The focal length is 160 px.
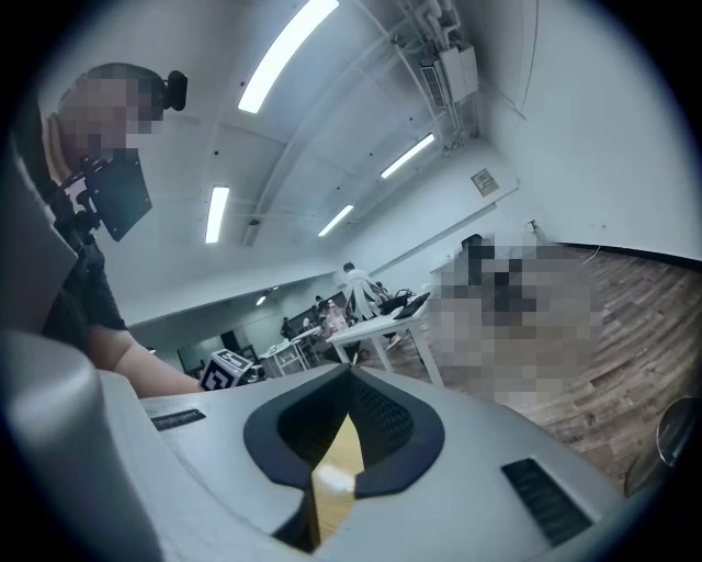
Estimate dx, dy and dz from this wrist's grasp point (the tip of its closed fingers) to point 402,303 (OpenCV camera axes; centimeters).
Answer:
(43.4, 13.2, 112.0)

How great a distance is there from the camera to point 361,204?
4.656 meters

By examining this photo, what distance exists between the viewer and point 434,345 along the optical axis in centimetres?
194.1

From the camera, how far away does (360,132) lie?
7.970 feet

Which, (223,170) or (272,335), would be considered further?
(272,335)

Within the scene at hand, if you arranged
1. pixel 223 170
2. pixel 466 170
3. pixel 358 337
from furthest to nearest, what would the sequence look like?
pixel 466 170, pixel 223 170, pixel 358 337

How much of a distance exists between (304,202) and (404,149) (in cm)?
257.2

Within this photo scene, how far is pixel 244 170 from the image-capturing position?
7.581ft

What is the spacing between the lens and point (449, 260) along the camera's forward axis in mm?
3806

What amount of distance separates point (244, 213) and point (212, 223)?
1.368 m

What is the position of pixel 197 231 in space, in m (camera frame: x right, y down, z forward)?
(-3.420, -1.117, 2.954)

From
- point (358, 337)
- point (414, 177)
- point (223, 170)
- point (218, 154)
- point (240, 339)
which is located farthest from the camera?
point (240, 339)

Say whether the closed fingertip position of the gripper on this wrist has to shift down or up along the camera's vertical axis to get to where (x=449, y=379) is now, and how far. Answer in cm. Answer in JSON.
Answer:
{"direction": "down", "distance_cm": 84.5}

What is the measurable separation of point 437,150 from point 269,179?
3959 millimetres

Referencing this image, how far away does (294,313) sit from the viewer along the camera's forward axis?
20.184 ft

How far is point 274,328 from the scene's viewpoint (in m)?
5.881

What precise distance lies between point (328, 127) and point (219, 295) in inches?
162.83

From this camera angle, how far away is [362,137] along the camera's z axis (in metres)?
2.563

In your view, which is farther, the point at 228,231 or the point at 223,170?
the point at 228,231

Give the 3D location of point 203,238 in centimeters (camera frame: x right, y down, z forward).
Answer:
(-358.7, -102.4, 330.8)

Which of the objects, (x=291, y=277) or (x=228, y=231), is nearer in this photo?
(x=228, y=231)

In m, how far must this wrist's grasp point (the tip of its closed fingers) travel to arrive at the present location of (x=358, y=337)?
1.207

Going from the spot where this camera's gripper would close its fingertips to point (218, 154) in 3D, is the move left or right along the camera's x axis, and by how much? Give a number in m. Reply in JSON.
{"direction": "left", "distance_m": 1.976}

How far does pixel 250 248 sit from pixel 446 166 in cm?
568.7

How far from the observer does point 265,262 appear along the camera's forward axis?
172.41 inches

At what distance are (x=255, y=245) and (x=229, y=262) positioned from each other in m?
0.890

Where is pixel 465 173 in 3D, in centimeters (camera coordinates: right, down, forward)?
(295.2, -261.9, 314.9)
